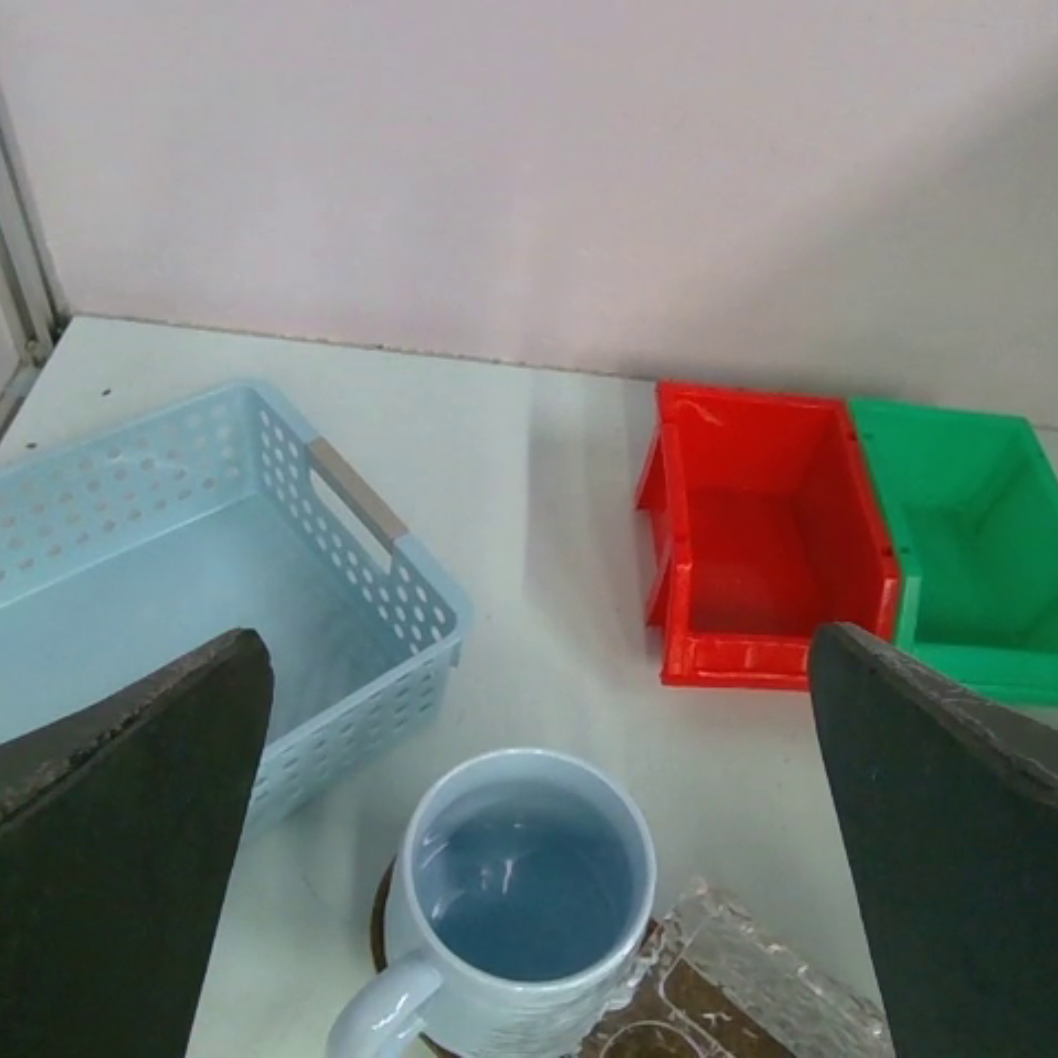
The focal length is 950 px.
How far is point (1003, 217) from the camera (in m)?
0.61
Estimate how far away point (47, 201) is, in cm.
61.7
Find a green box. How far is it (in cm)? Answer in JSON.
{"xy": [1003, 611], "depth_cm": 58.3}
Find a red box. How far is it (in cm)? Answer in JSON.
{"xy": [757, 497], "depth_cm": 62.7}
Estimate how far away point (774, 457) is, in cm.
60.7
